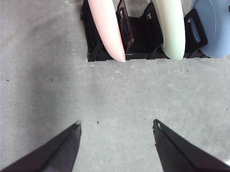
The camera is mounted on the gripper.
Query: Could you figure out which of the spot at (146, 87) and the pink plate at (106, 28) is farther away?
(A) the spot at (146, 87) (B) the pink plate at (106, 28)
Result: A
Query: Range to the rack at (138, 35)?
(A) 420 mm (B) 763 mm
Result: A
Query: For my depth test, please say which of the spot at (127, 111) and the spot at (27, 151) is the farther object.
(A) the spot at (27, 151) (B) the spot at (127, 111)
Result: B
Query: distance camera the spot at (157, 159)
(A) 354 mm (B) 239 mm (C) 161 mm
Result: A
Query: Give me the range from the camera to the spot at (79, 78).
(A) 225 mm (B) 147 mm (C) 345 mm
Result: C
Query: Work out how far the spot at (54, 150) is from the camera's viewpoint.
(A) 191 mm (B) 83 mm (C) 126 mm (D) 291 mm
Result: B
